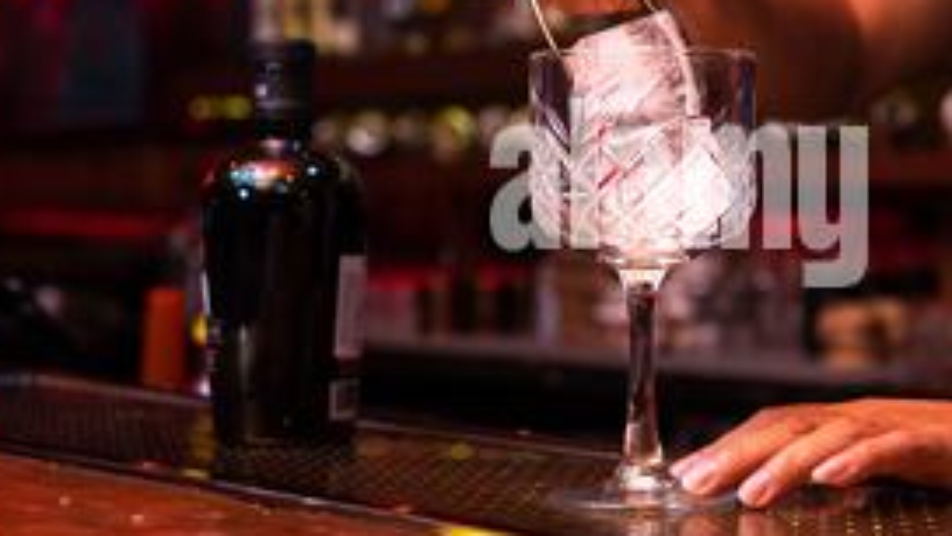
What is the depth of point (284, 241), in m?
1.47
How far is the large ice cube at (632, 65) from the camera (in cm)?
121.5
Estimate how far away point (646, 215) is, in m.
1.23
